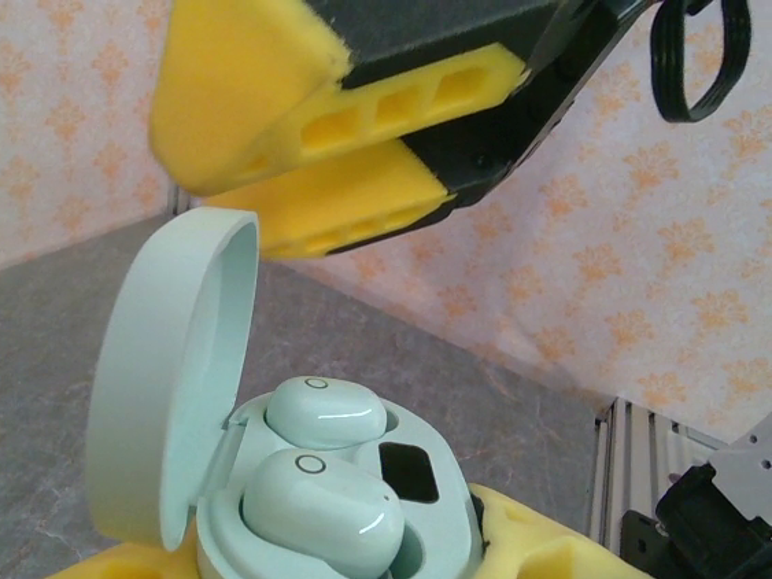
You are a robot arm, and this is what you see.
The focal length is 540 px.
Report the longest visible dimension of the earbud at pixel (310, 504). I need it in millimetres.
Roughly 20 mm.
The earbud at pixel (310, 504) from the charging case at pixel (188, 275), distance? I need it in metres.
The distance is about 0.031 m.
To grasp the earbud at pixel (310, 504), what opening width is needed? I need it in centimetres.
About 1.3 cm.
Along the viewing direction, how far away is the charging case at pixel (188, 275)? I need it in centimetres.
The depth is 5.5 cm.
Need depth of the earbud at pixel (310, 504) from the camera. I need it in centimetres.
6.5 cm, roughly.
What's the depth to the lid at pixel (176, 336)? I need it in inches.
That's 2.0 in.
